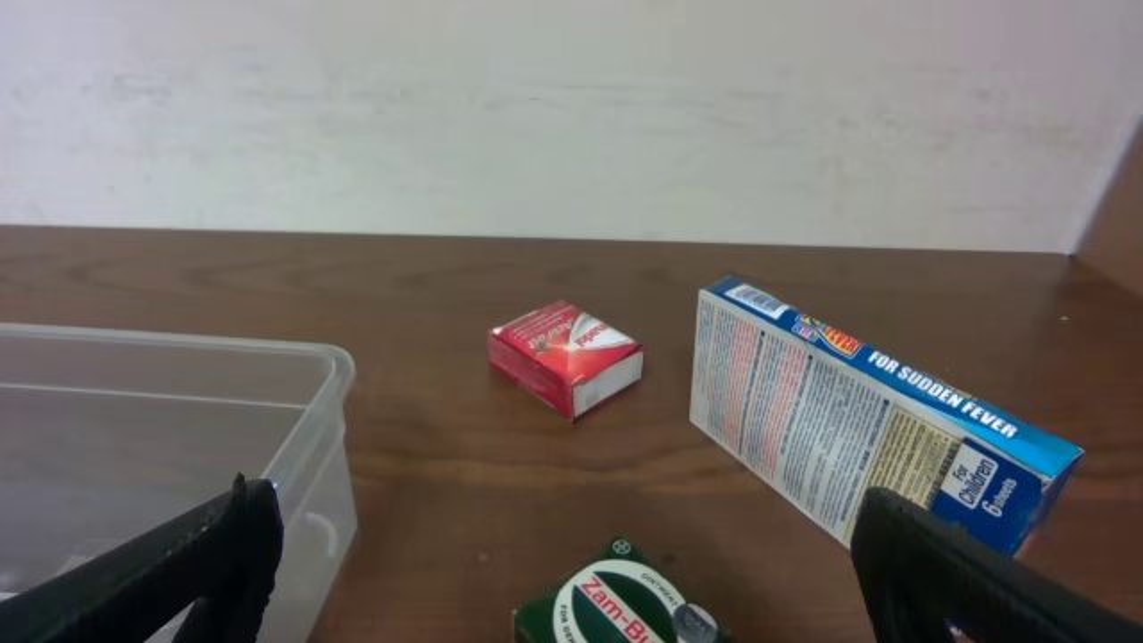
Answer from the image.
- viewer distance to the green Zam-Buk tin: 23.3cm
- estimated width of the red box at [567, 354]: 8.5cm
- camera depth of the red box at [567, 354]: 37.3cm
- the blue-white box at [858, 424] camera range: 25.9cm
